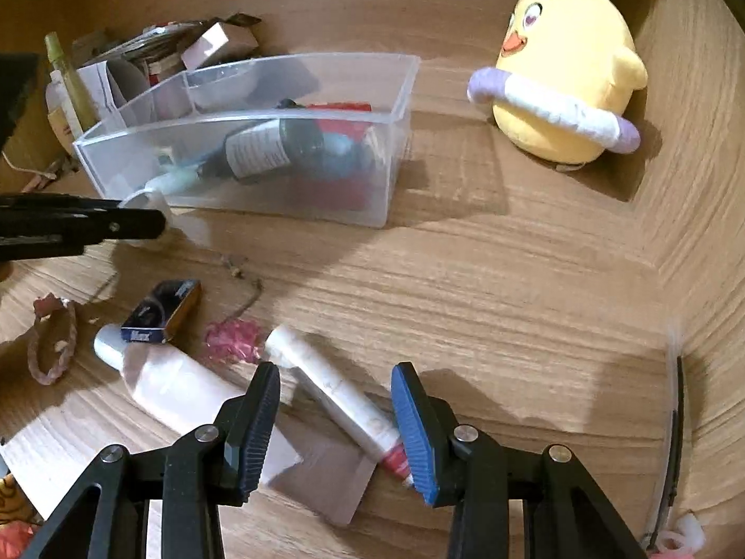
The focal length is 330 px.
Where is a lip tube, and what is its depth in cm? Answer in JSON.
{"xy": [348, 407], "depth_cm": 11.5}
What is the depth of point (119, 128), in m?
0.224
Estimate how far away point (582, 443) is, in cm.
10.0
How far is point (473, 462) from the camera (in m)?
0.063
